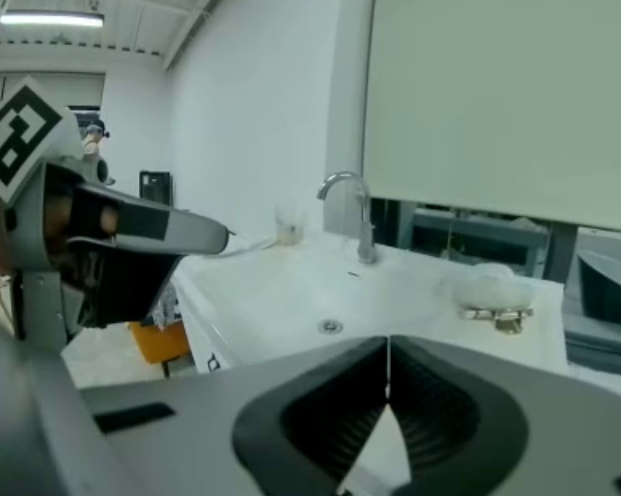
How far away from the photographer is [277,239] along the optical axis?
3.075 ft

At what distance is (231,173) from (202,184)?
655 mm

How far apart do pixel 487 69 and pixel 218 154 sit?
5.463ft

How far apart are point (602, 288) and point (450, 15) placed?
144.7cm

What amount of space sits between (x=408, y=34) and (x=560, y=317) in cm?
102.1

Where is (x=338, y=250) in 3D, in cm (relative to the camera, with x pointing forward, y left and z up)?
(80.9, -9.1, -0.9)

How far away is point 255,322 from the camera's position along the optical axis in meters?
0.67

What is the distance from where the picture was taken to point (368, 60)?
797 millimetres

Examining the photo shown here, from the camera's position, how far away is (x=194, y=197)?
225.5cm

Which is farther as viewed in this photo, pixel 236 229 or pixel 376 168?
pixel 236 229

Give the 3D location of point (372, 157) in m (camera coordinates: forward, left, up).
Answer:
(0.886, -0.230, 0.356)

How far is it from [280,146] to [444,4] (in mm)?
876

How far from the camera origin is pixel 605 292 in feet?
1.99

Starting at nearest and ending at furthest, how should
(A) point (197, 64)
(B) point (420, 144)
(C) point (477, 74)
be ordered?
(C) point (477, 74)
(B) point (420, 144)
(A) point (197, 64)

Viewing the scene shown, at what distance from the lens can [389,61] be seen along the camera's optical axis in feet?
2.38

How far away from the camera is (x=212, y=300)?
485 millimetres

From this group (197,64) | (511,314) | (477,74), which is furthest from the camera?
(197,64)

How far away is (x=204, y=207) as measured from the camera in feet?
6.70

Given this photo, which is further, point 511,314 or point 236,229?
point 236,229

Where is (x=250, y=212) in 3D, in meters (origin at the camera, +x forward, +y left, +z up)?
(1.357, 0.330, 0.190)

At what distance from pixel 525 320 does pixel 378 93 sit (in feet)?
2.97

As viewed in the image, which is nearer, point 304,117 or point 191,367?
point 304,117

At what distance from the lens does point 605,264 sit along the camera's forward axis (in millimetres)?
670
